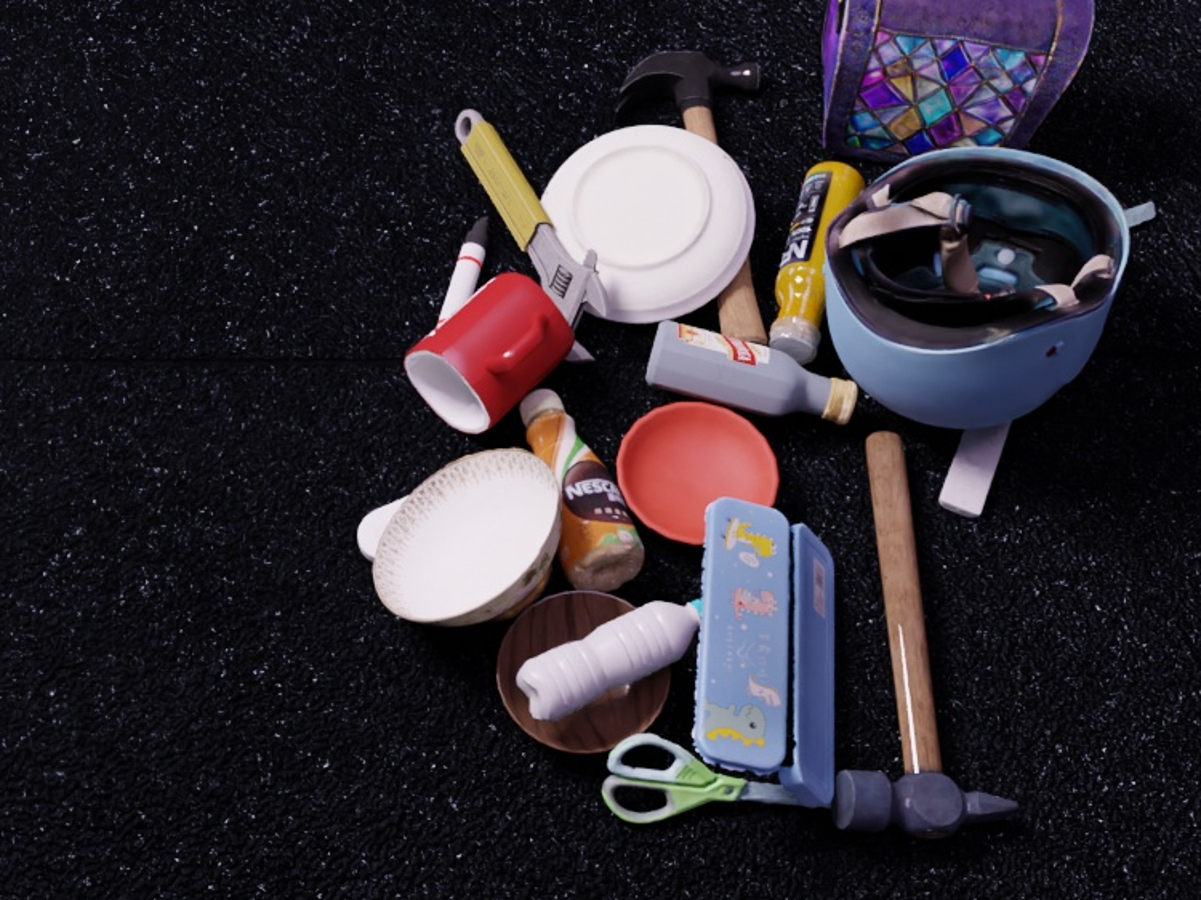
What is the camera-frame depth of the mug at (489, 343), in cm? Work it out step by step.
Edges: (429, 405), (551, 298)
Real span parallel to the image plane ≈ 12.1 cm
Apparent span = sqrt((551 - 429)^2 + (405 - 298)^2) = 162 px
Focal length ≈ 1470 px
Depth = focal length * real span / apparent span = 1470 * 12.1 / 162 = 109.8 cm
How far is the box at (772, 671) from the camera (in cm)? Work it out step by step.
Edges: (781, 513), (781, 793)
Real span parallel to the image plane ≈ 19.3 cm
Apparent span = 793 - 513 = 280 px
Depth = focal length * real span / apparent span = 1470 * 19.3 / 280 = 101.3 cm
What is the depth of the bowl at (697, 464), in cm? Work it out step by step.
Edges: (616, 474), (779, 474)
Real span parallel to the image plane ≈ 12.3 cm
Apparent span = 779 - 616 = 163 px
Depth = focal length * real span / apparent span = 1470 * 12.3 / 163 = 110.9 cm
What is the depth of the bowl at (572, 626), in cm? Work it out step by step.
Edges: (496, 674), (671, 674)
Real span parallel to the image plane ≈ 12.2 cm
Apparent span = 671 - 496 = 175 px
Depth = focal length * real span / apparent span = 1470 * 12.2 / 175 = 102.5 cm
